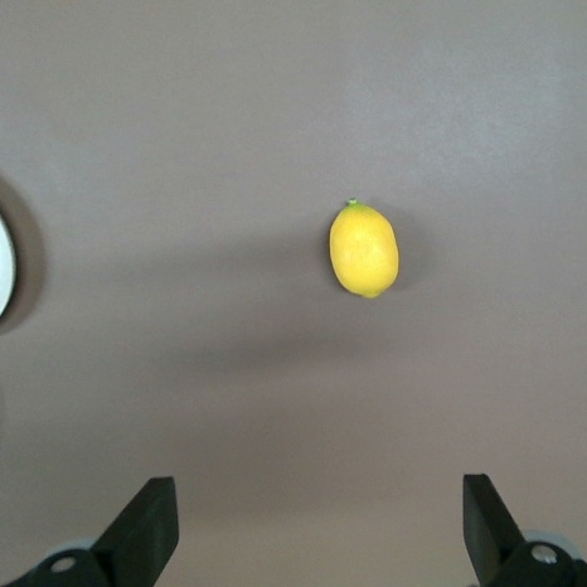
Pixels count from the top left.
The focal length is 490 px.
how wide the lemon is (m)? 0.060
